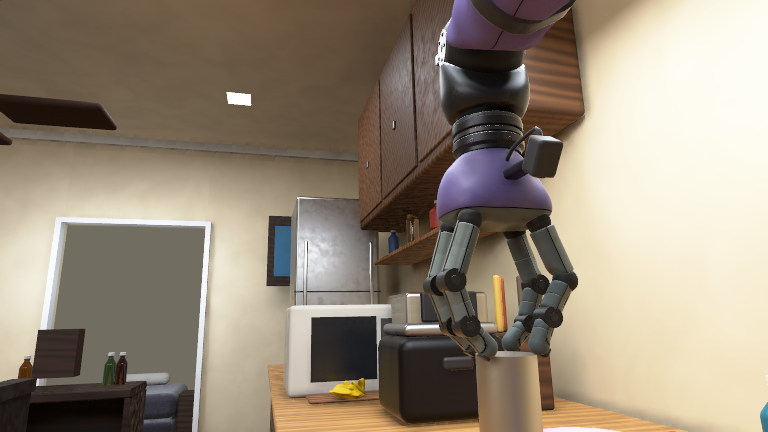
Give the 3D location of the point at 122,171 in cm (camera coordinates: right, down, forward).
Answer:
(-277.9, -47.3, 483.3)

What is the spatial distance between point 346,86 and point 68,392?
2.88 meters

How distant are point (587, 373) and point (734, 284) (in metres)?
0.65

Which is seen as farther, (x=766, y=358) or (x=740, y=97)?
(x=740, y=97)

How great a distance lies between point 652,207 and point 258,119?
3.88 m

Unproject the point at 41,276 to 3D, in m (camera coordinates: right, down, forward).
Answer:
(-3.339, 0.590, 4.435)

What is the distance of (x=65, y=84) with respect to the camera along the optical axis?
379.0 cm

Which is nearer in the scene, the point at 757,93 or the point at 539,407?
the point at 539,407

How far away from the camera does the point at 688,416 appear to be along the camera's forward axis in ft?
4.05

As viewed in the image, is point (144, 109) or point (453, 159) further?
point (144, 109)

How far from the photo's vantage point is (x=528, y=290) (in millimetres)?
387

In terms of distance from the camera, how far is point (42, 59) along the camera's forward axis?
3.43 meters

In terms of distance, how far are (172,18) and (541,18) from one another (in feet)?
10.84

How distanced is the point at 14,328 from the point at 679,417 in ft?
17.33

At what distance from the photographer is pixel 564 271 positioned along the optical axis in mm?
352

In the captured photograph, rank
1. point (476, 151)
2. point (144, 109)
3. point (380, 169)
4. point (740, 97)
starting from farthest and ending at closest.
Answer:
1. point (144, 109)
2. point (380, 169)
3. point (740, 97)
4. point (476, 151)

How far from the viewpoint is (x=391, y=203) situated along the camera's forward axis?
2.88 m

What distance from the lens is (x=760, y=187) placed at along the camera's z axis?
1.08m

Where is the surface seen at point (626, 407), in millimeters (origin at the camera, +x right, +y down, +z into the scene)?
(770, 608, 1445)

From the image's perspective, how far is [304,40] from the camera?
3267 millimetres

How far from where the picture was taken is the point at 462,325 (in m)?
0.32

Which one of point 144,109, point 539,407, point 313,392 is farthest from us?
point 144,109

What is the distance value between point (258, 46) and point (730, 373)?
3.26 metres
